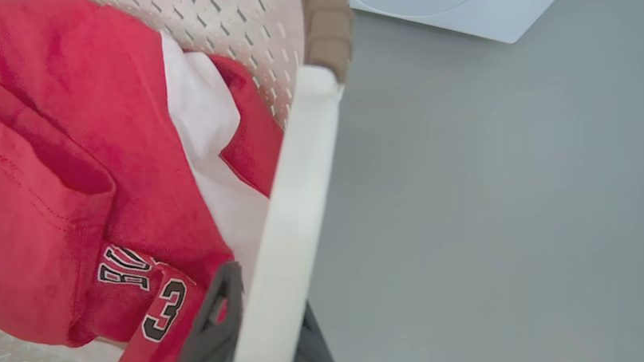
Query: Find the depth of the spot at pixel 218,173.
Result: That's 0.172 metres.
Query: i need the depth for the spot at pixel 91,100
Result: Depth: 0.160 metres.
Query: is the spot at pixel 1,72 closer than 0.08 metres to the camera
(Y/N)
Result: N
